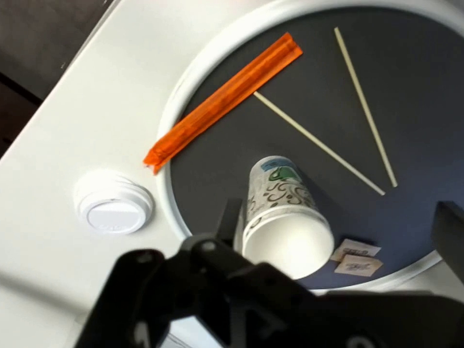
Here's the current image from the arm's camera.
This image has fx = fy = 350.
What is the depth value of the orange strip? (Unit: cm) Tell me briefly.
Approximately 35.0 cm.
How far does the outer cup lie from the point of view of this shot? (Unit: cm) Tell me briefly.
The outer cup sits about 31.1 cm away.
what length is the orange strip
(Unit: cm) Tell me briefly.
Around 20.5 cm long.
